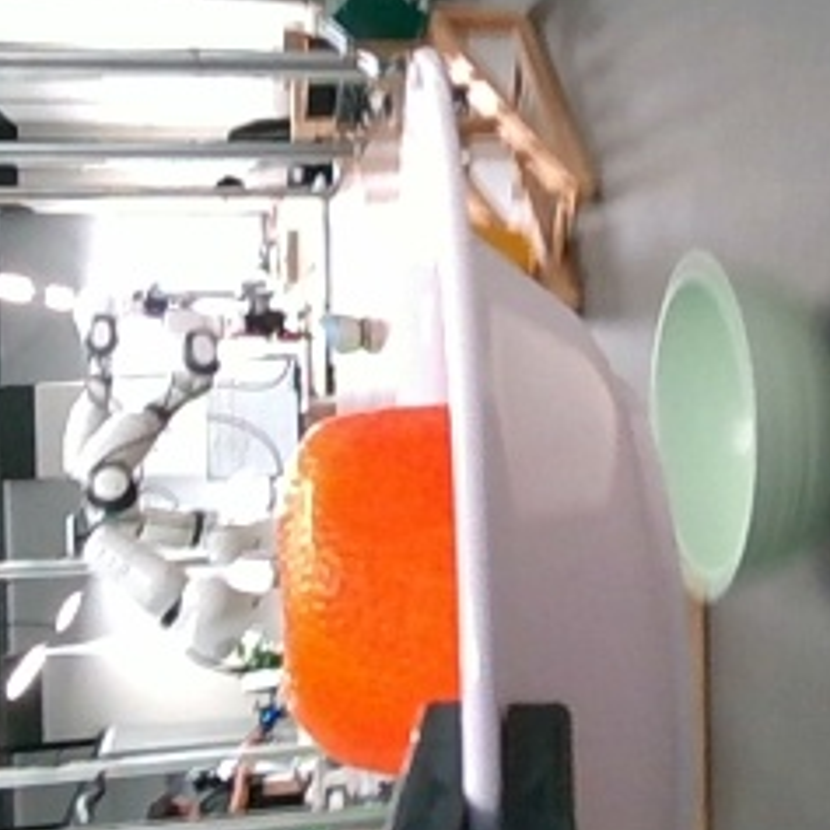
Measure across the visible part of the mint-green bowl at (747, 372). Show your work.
Physical span ~ 11.3 cm
Edges: (754, 274), (754, 569)
Span in the image = 569 - 274 = 295 px
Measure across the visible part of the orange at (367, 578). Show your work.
Physical span ~ 5.7 cm
Edges: (362, 412), (373, 769)
Span in the image = sqrt((373 - 362)**2 + (769 - 412)**2) = 357 px
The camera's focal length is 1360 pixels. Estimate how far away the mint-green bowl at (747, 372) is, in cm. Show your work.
Depth = focal length * physical span / span in the image = 1360 * 11.3 / 295 = 52.1 cm
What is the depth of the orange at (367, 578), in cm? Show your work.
Depth = focal length * physical span / span in the image = 1360 * 5.7 / 357 = 21.7 cm
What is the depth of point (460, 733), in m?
0.151
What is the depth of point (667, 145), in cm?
77.2
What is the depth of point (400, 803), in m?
0.135
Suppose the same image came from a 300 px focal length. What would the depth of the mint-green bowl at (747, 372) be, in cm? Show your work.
Depth = focal length * physical span / span in the image = 300 * 11.3 / 295 = 11.5 cm
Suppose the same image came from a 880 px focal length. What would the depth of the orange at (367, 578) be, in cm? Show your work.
Depth = focal length * physical span / span in the image = 880 * 5.7 / 357 = 14.1 cm
